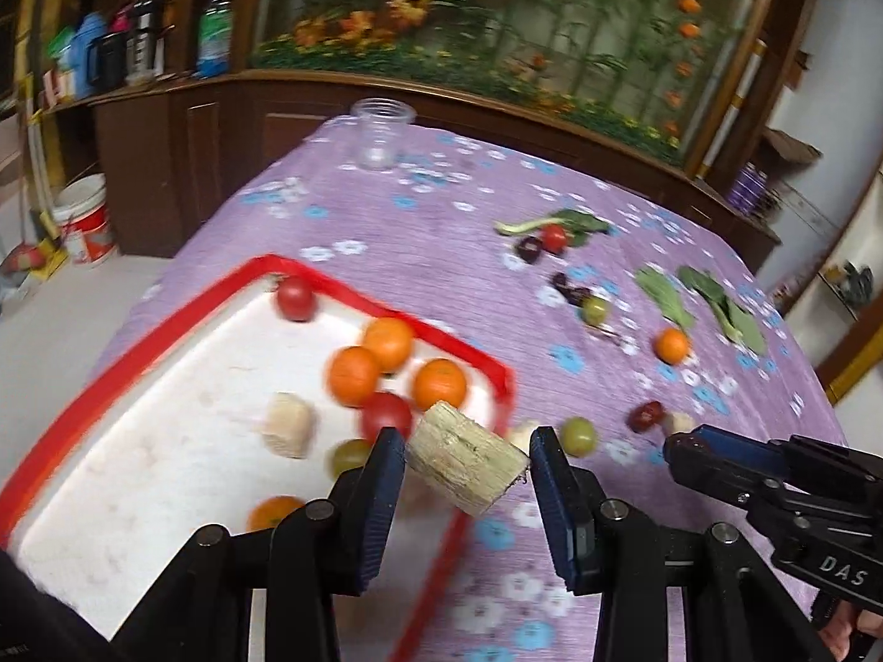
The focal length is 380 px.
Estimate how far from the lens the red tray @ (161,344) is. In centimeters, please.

roughly 17.7 cm

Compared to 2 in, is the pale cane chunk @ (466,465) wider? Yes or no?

no

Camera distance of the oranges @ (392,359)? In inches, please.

roughly 8.9 in

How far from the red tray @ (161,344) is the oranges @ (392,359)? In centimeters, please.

roughly 14.7 cm

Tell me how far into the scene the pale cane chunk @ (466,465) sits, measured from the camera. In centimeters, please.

roughly 10.8 cm

